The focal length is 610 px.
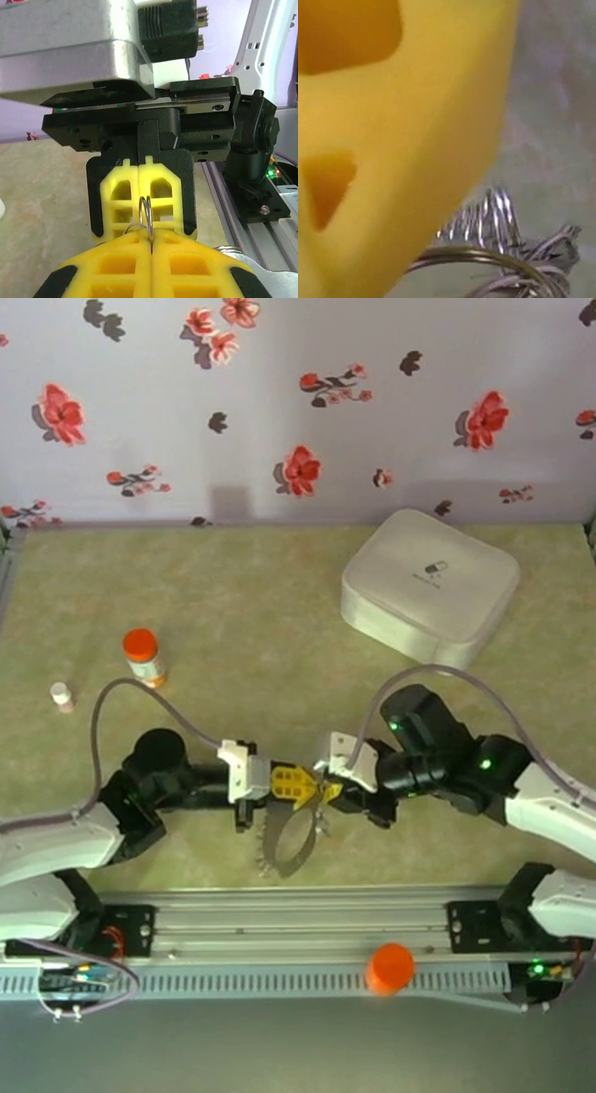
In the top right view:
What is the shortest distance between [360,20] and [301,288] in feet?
0.083

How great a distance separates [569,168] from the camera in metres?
0.289

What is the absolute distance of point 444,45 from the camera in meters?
0.051

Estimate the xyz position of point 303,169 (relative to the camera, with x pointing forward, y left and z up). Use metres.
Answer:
(0.049, 0.012, -0.002)

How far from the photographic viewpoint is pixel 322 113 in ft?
0.162

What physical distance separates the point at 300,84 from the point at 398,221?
0.048ft

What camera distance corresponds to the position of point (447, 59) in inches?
2.00

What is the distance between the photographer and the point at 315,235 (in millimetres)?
50

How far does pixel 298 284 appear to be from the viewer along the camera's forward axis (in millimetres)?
50

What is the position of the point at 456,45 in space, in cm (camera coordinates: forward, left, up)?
(5.1, -0.1, 0.8)

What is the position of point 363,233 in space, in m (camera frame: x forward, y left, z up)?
(0.050, 0.007, -0.007)

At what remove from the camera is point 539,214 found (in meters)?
0.275

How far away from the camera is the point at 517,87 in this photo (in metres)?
0.311

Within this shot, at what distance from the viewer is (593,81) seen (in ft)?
1.038
